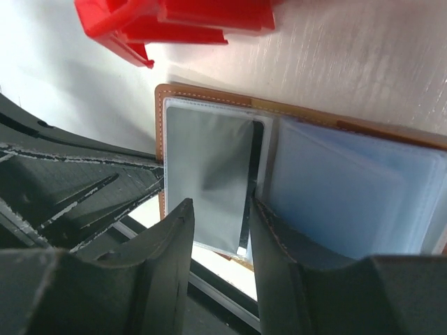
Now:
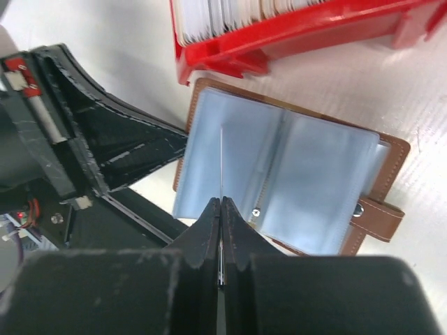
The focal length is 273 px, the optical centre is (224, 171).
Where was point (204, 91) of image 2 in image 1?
[168, 101]
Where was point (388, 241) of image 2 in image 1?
out of view
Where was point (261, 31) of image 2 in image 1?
out of view
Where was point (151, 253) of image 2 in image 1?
on the gripper
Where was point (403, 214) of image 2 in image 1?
out of view
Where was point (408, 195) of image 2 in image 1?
out of view
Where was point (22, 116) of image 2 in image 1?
moved
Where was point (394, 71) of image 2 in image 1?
out of view
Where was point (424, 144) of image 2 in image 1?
out of view
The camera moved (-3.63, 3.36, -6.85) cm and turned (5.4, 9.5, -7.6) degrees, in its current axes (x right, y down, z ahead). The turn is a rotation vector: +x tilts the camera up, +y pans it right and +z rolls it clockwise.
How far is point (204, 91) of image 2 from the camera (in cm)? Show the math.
In image 1: (168, 101)
Lens distortion: small
Without the rotation = (168, 101) rotated by (-5.4, -9.5, 7.6) degrees = (129, 115)
Shift in x = 129 - 204 = -75 px
Pixels from centre = 129 - 224 = -95 px
Depth = (focal length * move right - pixels from centre * move ahead) / shift = (273 * (-3.63) - (-95) * (-6.85)) / (-75) = (-990.99 - 650.75) / (-75) = -1641.74 / (-75) = 21.9 cm
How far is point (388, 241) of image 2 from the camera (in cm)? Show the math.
In image 1: out of view, so can't triangulate
Depth by eye ≈ 17.9 cm
